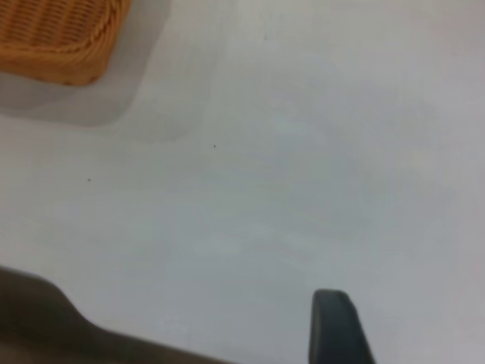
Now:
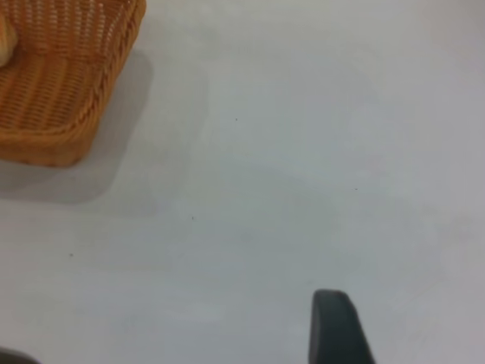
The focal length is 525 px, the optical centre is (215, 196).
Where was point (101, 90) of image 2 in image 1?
[119, 2]
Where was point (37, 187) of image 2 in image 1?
[53, 106]
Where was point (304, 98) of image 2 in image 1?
[342, 13]
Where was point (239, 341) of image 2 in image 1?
[258, 275]
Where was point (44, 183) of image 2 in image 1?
[60, 102]
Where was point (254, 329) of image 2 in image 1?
[274, 263]
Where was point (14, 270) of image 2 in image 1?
[31, 193]
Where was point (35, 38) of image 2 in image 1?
out of view
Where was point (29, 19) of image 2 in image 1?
out of view
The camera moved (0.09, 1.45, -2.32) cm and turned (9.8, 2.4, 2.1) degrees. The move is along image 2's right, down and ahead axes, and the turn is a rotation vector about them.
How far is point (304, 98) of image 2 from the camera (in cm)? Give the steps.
Match in image 1: (342, 13)
Lens distortion: small
With the camera's turn undone = (342, 13) rotated by (-9.8, -2.4, -2.1) degrees = (309, 106)
Shift in y = 106 - 98 = 8 px, too small to triangulate
Depth by eye ≈ 56.1 cm
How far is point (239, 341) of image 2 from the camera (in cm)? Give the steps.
Match in image 1: (258, 275)
Lens distortion: small
With the camera's turn undone = (258, 275) rotated by (-9.8, -2.4, -2.1) degrees = (242, 369)
Shift in y = 369 - 341 = 28 px
Pixels from centre = 369 - 196 = 173 px
Depth = (focal length · move down - pixels from centre · move ahead) / shift = (525 · 1.45 - 173 · (-2.32)) / 28 = (761.25 - (-401.36)) / 28 = 1162.61 / 28 = 41.5 cm
